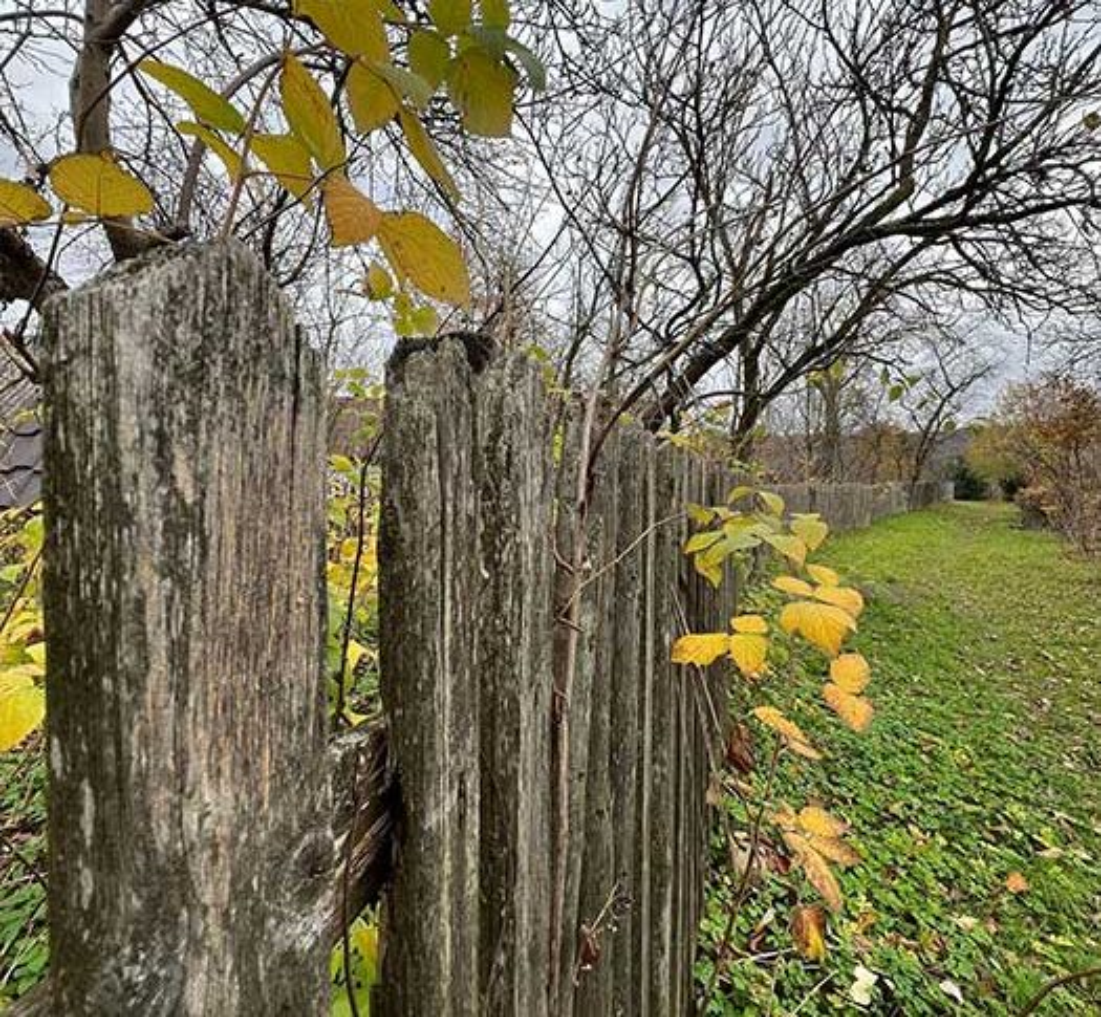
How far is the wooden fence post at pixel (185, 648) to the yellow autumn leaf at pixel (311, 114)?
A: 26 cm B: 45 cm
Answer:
A
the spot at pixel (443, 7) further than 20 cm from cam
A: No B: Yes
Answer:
B
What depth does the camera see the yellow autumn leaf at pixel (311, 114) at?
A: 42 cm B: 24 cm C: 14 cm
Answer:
A
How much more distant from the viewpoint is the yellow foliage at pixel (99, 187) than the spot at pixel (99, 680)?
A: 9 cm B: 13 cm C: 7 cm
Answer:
C
